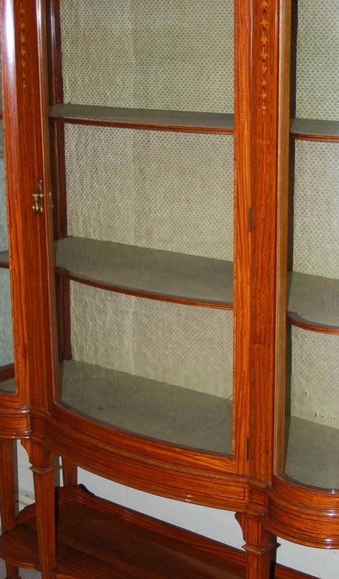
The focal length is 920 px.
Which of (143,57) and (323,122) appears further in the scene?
(143,57)

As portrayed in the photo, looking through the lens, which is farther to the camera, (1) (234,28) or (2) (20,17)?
(2) (20,17)

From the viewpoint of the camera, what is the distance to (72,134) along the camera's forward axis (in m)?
2.11

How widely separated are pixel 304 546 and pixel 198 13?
128 centimetres

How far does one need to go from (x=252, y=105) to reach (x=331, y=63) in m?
0.16

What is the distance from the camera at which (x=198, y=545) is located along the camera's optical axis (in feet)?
7.93

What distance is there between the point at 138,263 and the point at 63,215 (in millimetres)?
212

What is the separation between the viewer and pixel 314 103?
1682 mm

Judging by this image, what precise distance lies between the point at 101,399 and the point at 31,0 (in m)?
0.91

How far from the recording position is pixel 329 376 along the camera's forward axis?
1813mm

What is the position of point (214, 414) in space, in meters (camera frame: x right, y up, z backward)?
(0.10, -0.27, -1.97)

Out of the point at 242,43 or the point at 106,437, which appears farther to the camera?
the point at 106,437

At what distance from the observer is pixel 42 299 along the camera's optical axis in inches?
86.4

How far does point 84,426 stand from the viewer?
2.13 m

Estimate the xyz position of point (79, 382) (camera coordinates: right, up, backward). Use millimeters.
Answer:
(-214, -221, -2200)

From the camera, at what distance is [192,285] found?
77.9 inches

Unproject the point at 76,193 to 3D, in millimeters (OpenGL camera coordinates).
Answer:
(-214, 223, -2148)

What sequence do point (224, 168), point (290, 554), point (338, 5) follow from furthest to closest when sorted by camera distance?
1. point (290, 554)
2. point (224, 168)
3. point (338, 5)

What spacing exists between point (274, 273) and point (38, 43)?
76 centimetres

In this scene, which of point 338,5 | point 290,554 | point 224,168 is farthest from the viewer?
point 290,554

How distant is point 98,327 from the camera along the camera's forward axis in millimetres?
2212

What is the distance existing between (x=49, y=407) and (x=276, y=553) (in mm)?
693

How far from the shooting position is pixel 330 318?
1.74m
